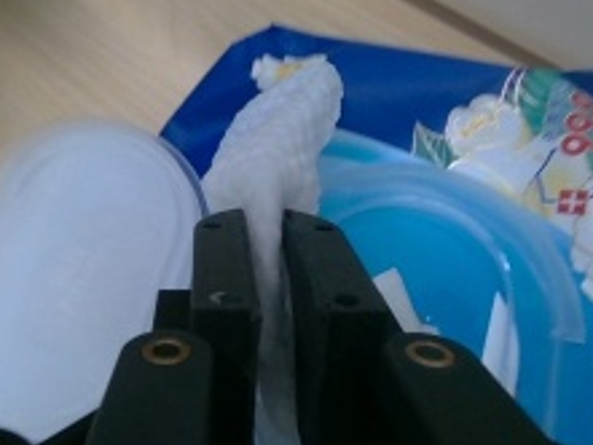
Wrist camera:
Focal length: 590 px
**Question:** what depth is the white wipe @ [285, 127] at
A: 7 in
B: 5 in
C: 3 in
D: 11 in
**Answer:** B

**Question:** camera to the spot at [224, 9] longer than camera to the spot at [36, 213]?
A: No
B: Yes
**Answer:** B

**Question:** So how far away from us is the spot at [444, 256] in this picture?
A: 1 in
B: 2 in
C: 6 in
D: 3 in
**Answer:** C

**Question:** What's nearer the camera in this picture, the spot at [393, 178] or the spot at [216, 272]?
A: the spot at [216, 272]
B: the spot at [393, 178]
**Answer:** A

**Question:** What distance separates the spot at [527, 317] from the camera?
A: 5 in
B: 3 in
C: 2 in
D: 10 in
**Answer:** A

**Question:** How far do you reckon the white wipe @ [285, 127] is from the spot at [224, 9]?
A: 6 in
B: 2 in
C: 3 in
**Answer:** A

